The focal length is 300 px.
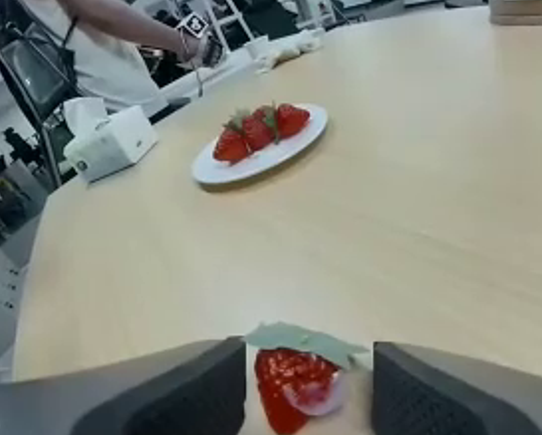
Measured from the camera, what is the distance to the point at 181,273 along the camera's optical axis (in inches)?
8.02

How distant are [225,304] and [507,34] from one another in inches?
19.89

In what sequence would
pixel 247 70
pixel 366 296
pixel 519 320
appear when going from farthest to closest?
pixel 247 70, pixel 366 296, pixel 519 320

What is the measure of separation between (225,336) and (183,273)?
69mm

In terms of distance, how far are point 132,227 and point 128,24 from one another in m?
0.678

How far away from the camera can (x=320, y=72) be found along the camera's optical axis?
47.0 centimetres

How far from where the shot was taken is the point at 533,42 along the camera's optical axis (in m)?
0.263

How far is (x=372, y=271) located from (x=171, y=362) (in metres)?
0.097

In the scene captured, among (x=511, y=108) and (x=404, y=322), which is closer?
(x=404, y=322)

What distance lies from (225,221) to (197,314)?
0.082 metres

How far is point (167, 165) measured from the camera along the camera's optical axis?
399mm

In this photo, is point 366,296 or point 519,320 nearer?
point 519,320

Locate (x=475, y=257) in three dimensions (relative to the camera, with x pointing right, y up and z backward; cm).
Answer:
(9.3, -2.0, -11.8)

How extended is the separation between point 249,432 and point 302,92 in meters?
0.414

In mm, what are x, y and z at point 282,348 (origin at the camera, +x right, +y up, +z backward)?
(4, -54, -119)

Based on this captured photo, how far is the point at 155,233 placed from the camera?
10.42 inches

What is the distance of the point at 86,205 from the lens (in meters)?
0.427

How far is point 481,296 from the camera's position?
10.4cm

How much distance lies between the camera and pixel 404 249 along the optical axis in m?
0.141

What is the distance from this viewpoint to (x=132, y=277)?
0.739ft

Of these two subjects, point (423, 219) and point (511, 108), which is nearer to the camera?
point (423, 219)

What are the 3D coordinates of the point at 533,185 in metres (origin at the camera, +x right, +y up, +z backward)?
(0.143, 0.016, -0.128)

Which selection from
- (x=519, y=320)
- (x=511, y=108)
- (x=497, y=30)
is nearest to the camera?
(x=519, y=320)
